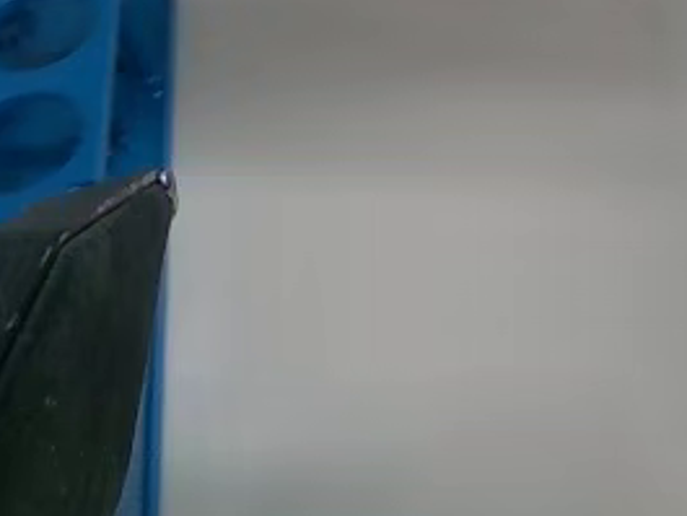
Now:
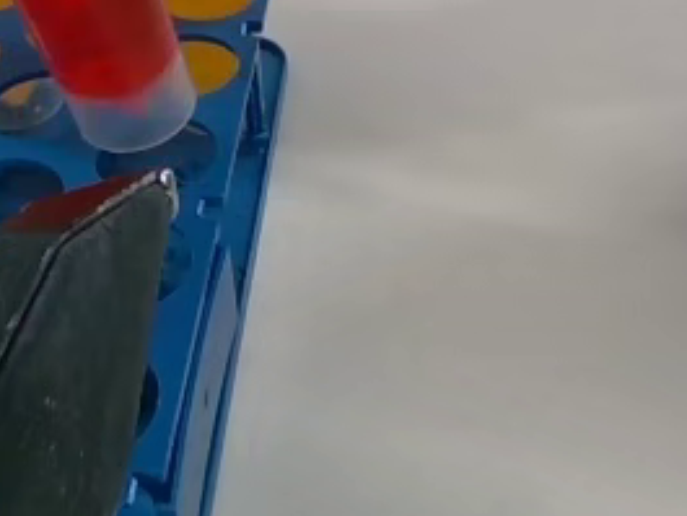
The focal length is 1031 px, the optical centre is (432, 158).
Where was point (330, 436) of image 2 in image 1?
[273, 402]
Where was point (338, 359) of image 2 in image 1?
[269, 313]
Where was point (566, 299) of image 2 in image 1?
[503, 197]
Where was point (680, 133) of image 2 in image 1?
out of view
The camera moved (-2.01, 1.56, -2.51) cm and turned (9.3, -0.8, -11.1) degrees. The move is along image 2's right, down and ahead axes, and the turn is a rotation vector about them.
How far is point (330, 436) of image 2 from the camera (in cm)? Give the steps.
Match in image 1: (273, 402)
Lens distortion: small
With the camera's turn undone = (273, 402) rotated by (-9.3, 0.8, 11.1) degrees = (217, 549)
Disparity in x = 217 - 330 = -113 px
Pixels from centre = 217 - 432 = -215 px
Depth = (focal length * move right - pixels from centre * move ahead) / disparity = (1031 * (-2.01) - (-215) * (-2.51)) / (-113) = (-2072.31 - 539.65) / (-113) = -2611.96 / (-113) = 23.1 cm
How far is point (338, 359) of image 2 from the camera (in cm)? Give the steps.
Match in image 1: (269, 313)
Lens distortion: small
With the camera's turn undone = (269, 313) rotated by (-9.3, 0.8, 11.1) degrees = (234, 454)
Disparity in x = 234 - 338 = -104 px
Pixels from centre = 234 - 432 = -198 px
Depth = (focal length * move right - pixels from centre * move ahead) / disparity = (1031 * (-2.01) - (-198) * (-2.51)) / (-104) = (-2072.31 - 496.98) / (-104) = -2569.29 / (-104) = 24.7 cm
